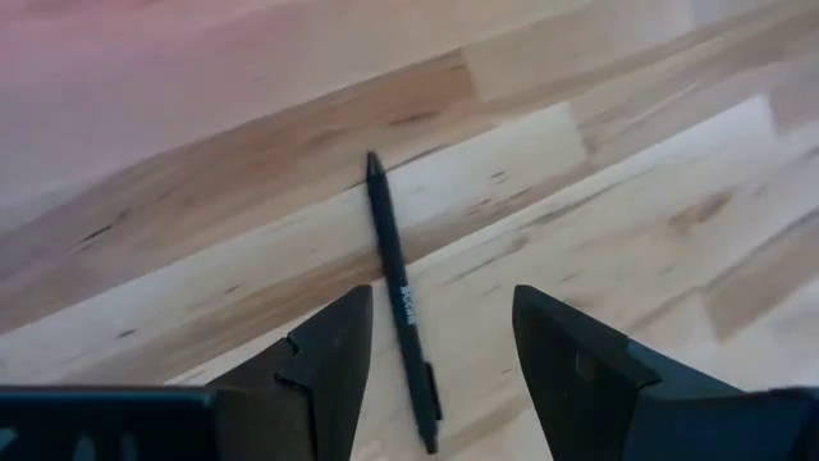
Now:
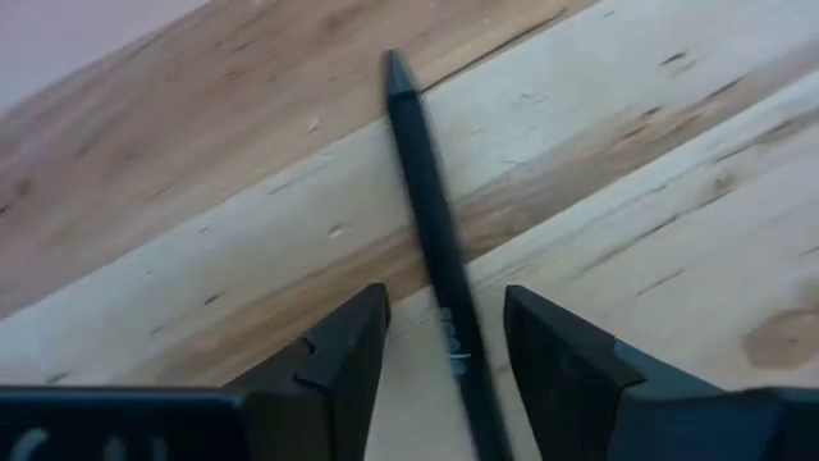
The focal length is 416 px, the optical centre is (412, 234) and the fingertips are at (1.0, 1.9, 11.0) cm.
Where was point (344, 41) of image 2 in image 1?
[325, 150]
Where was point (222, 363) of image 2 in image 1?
[232, 328]
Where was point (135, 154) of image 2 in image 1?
[194, 201]
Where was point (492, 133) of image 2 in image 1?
[402, 206]
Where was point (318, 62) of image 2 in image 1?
[309, 159]
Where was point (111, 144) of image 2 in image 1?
[181, 194]
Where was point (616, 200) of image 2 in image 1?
[464, 247]
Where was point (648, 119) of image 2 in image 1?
[483, 205]
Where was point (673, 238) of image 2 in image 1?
[493, 269]
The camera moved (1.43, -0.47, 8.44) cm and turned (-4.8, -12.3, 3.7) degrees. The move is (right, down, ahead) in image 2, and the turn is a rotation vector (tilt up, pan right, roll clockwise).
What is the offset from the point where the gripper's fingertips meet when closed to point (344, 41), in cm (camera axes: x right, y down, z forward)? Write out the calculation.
Same point in image 1: (325, 150)
Lens distortion: small
Corrected for the turn = (325, 150) rotated by (4.8, 12.3, -3.7) degrees = (408, 118)
Parallax in y = 118 - 41 = 77 px
Pixels from centre = 118 - 234 = -116 px
Depth = (focal length * move down - pixels from centre * move ahead) / parallax = (416 * (-0.47) - (-116) * 8.44) / 77 = (-195.52 - (-979.04)) / 77 = 783.52 / 77 = 10.2 cm
Right of the camera = (x - centre x) * depth / focal length = (344 - 412) * 10.2 / 416 = -1.7 cm
Down from the camera = (y - centre y) * depth / focal length = (41 - 234) * 10.2 / 416 = -4.7 cm
Offset = (right, down, depth) - fingertips = (-1.7, -4.7, 10.2) - (1.0, 1.9, 11.0) = (-2.7, -6.6, -0.8) cm
If I closed now, would that point be between the fingertips? no
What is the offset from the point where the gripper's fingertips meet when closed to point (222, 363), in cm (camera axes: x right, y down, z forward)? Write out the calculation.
Same point in image 1: (232, 328)
Lens distortion: small
Corrected for the turn = (232, 328) rotated by (4.8, 12.3, -3.7) degrees = (337, 295)
Parallax in x = 337 - 222 = 115 px
Pixels from centre = 337 - 412 = -75 px
Depth = (focal length * move right - pixels from centre * move ahead) / parallax = (416 * 1.43 - (-75) * 8.44) / 115 = (594.88 - (-633)) / 115 = 1227.88 / 115 = 10.7 cm
Right of the camera = (x - centre x) * depth / focal length = (222 - 412) * 10.7 / 416 = -4.9 cm
Down from the camera = (y - centre y) * depth / focal length = (363 - 234) * 10.7 / 416 = 3.3 cm
Offset = (right, down, depth) - fingertips = (-4.9, 3.3, 10.7) - (1.0, 1.9, 11.0) = (-5.9, 1.4, -0.3) cm
If I closed now, would that point be between the fingertips? no
